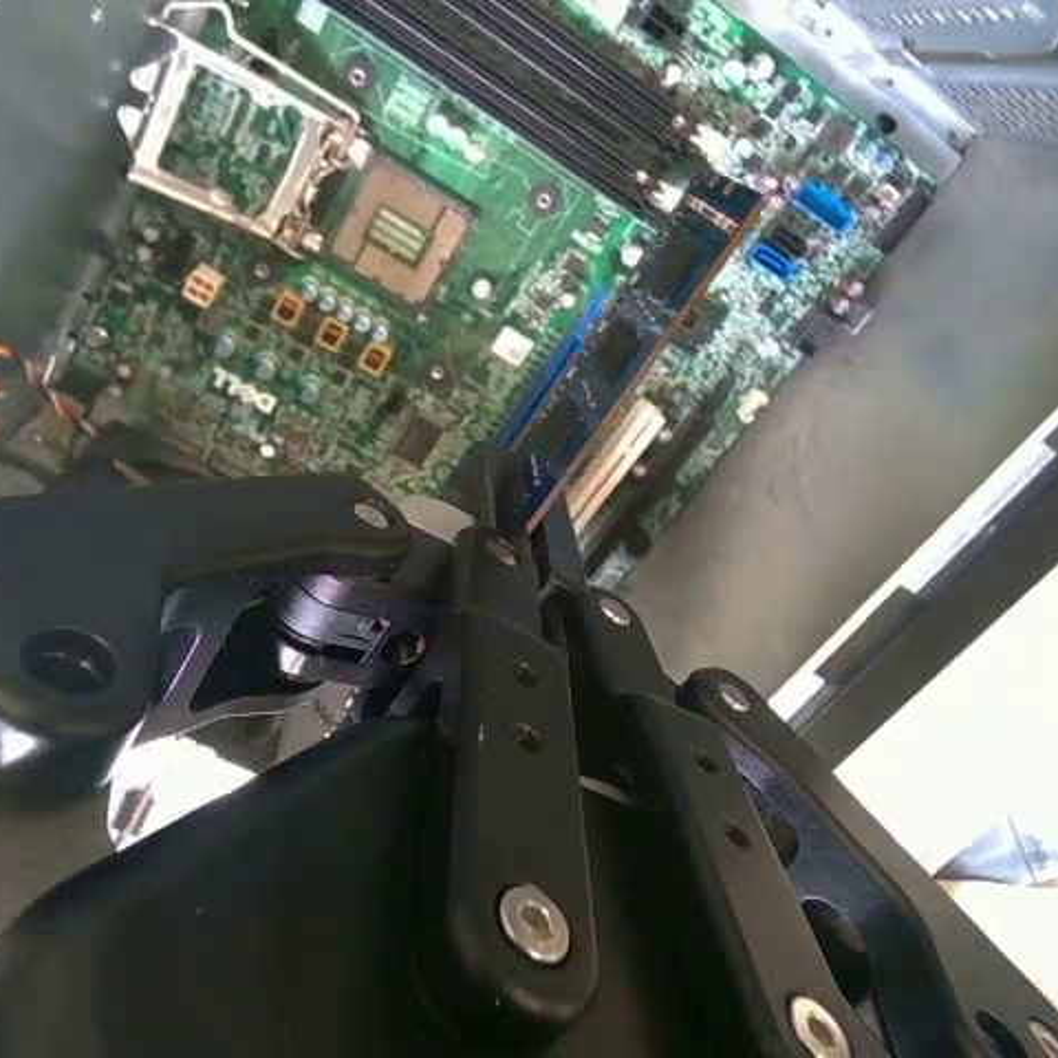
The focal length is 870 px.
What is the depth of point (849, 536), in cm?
27.6
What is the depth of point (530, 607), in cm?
11.6
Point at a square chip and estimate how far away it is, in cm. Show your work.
Pixel: (402, 230)
Edges: (350, 203), (448, 259)
Size in the image = sqrt((448 - 350)^2 + (259 - 203)^2) = 113 px
True size: about 4.0 cm
Depth = focal length * true size / size in the image = 870 * 4.0 / 113 = 30.8 cm
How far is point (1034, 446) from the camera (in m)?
0.20
